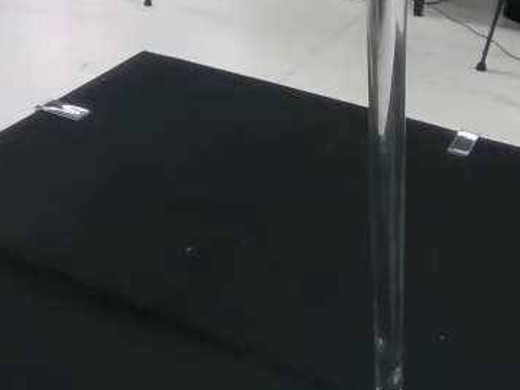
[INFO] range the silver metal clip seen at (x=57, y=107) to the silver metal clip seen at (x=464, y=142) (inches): 14.3
